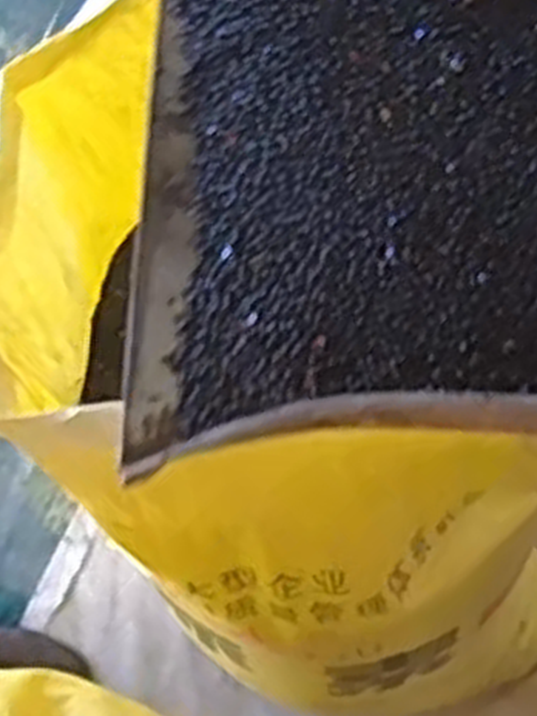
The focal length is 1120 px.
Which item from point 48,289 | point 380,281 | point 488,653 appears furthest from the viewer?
point 488,653

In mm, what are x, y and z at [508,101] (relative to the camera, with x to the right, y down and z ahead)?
(99, -106, 453)

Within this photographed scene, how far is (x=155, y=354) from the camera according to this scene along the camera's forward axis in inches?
16.70

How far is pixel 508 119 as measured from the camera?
449 mm

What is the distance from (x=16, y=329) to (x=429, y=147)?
0.896ft

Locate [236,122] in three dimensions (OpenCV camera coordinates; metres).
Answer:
(-0.013, -0.099, 0.465)

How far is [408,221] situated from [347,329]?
5.2 centimetres

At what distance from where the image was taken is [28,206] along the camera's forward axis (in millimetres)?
625

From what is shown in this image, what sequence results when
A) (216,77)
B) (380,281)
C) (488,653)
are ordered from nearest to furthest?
(380,281) → (216,77) → (488,653)

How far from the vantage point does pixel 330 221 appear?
0.43 metres

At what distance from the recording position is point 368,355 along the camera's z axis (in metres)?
0.41

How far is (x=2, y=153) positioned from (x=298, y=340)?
26.0 centimetres

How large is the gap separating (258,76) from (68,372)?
0.26 meters

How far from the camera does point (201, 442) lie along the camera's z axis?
379 millimetres

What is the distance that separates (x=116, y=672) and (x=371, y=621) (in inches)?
29.44

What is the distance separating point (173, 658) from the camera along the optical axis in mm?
1369

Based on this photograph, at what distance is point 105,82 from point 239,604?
33.0cm

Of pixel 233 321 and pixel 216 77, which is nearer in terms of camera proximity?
pixel 233 321

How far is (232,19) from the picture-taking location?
0.48 m

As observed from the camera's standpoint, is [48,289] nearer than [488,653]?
Yes

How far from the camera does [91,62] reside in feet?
2.19

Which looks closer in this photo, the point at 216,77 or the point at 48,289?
the point at 216,77

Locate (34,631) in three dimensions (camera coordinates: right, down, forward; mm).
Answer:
(-278, 324, 1371)
